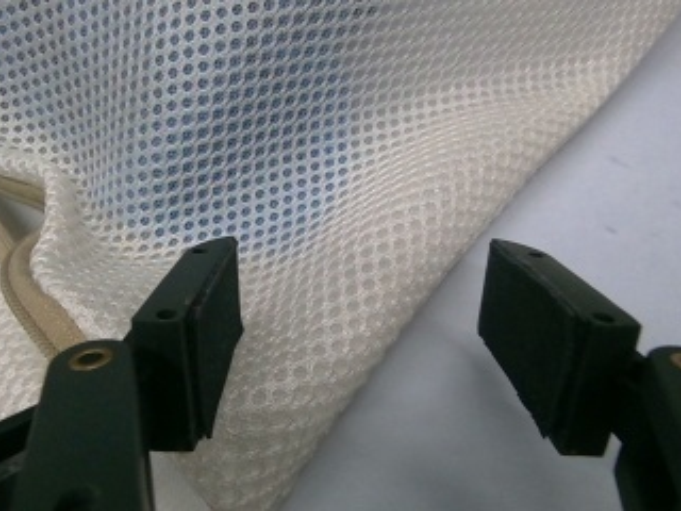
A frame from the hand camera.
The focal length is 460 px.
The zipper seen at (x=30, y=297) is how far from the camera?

11 cm.

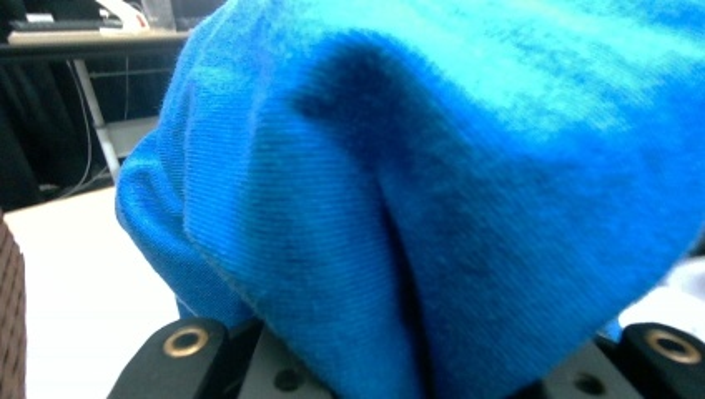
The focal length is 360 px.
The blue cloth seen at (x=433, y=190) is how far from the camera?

5 cm.

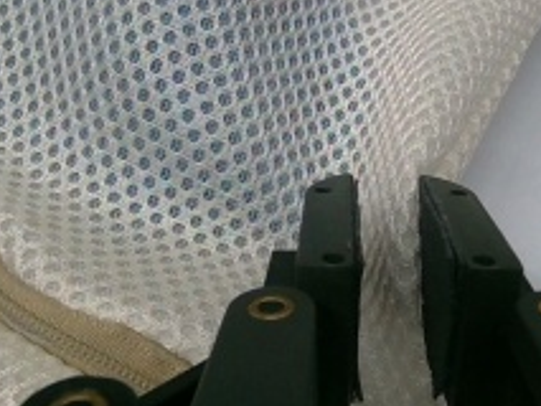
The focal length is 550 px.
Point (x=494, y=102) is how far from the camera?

14 cm.

